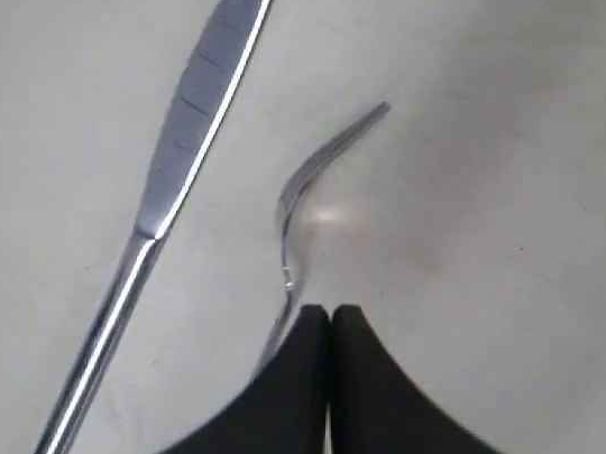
### From the camera's viewpoint, is the surface at (185,337) closer in than the surface at (598,21)?
1. Yes
2. No
2

### What depth does the camera see the surface at (84,220) at?
1. 199 mm
2. 394 mm
1

### Need depth of the surface at (117,313) from the camera.
1. 206 mm
2. 64 mm
3. 114 mm
4. 370 mm
1

